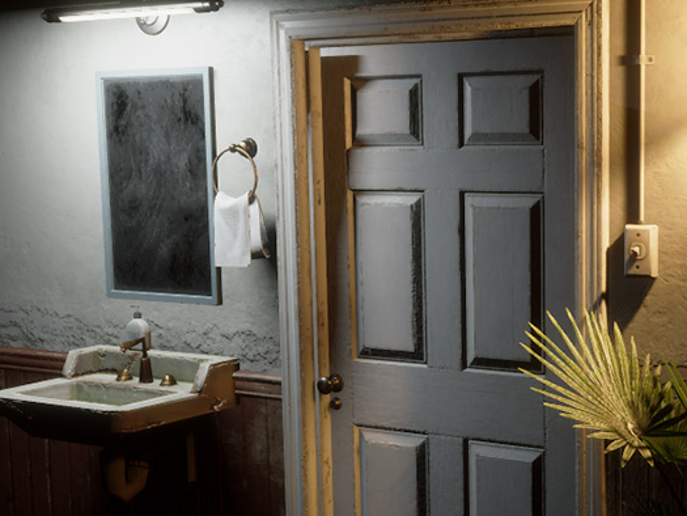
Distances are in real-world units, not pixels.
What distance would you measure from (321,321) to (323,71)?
75 centimetres

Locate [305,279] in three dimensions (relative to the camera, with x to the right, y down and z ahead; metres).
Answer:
(-0.11, 0.07, 3.66)

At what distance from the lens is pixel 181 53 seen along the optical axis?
154 inches

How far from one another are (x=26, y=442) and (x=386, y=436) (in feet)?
4.85

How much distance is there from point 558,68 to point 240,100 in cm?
106

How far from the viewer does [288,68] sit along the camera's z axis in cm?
362

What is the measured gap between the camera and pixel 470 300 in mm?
3421

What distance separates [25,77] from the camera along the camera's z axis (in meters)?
4.33

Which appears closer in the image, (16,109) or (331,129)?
(331,129)

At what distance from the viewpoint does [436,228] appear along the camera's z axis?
3470mm

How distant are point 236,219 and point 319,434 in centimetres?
70

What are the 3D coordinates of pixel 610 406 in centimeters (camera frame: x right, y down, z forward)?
(59, 33, 257)

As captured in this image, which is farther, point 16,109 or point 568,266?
point 16,109

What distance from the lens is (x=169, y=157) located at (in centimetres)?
399

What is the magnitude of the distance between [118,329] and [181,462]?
511 millimetres

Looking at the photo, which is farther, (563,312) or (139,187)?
(139,187)

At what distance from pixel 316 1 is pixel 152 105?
0.74 meters

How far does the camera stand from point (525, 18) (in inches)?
122

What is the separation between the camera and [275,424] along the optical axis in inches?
149

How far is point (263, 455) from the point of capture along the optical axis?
3.83 meters

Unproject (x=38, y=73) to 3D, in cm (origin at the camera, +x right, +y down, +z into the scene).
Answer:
(-99, -61, 429)
